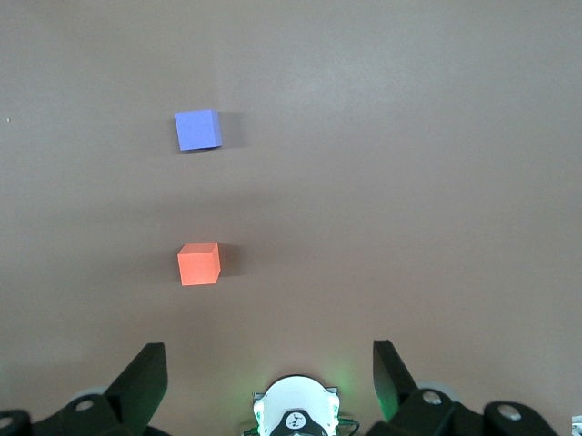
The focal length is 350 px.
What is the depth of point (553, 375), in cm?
77.0
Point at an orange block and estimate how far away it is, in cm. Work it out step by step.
Position in the image: (198, 261)
Endpoints: (197, 244), (200, 284)
Span in pixels = sqrt((200 - 197)^2 + (284 - 244)^2) = 40 px
True span ≈ 7.5 cm
Distance from the camera = focal length * true span / span in pixels = 350 * 7.5 / 40 = 65.6 cm
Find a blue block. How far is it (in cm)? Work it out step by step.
Position in the image: (198, 126)
Endpoints: (196, 110), (200, 148)
Span in pixels = sqrt((200 - 196)^2 + (148 - 110)^2) = 38 px
True span ≈ 6.0 cm
Distance from the camera = focal length * true span / span in pixels = 350 * 6.0 / 38 = 55.3 cm
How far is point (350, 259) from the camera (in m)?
0.691
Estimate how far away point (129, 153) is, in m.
0.631
